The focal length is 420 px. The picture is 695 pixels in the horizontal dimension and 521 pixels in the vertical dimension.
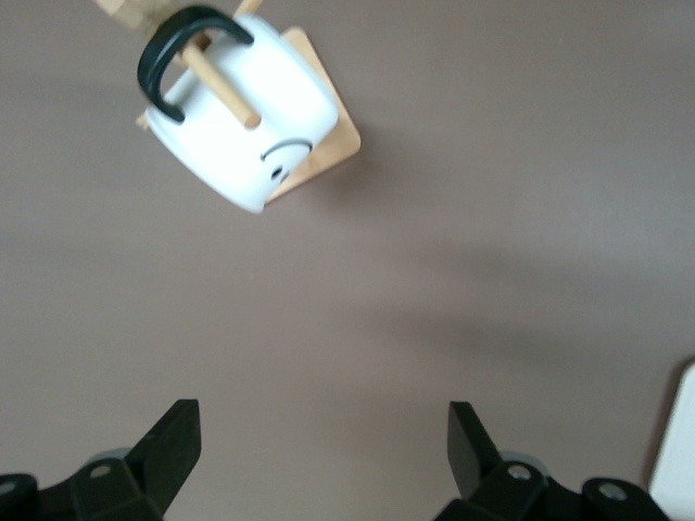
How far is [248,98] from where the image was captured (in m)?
0.237

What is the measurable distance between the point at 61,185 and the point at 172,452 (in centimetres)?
55.4

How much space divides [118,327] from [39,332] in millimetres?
115

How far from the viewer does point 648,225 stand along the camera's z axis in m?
0.516

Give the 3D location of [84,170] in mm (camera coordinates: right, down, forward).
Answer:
(-347, -123, 542)

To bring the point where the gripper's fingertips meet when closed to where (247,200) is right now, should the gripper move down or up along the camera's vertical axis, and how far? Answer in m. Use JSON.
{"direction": "up", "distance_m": 0.104}

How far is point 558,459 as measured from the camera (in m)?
0.564

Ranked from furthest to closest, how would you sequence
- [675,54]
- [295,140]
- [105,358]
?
[105,358] > [675,54] > [295,140]

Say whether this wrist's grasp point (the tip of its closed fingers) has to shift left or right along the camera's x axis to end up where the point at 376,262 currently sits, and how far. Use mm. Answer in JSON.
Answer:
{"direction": "right", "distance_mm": 43}

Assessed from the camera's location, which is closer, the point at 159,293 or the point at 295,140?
the point at 295,140

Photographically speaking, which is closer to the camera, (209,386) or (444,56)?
(444,56)

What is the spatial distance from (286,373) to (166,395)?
0.172 meters

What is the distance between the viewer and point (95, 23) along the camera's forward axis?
1.695ft

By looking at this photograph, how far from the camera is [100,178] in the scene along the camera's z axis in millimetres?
543

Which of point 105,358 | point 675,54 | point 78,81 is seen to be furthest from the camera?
point 105,358

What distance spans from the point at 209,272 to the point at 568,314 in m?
0.469

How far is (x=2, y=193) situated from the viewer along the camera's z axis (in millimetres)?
551

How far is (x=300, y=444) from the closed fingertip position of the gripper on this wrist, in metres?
0.459

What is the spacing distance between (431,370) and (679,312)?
321 mm

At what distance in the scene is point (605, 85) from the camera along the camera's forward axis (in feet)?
1.626

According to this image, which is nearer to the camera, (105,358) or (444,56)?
(444,56)

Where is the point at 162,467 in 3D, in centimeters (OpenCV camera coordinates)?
(-5.5, 5.9, 12.1)

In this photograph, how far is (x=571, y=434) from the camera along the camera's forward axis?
558mm

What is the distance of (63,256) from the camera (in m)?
0.559

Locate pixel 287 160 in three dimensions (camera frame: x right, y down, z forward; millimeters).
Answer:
(-40, -67, 266)

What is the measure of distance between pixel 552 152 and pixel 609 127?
72 millimetres

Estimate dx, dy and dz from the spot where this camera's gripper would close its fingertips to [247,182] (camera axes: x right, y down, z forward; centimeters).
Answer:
(-5.4, -11.3, 9.5)
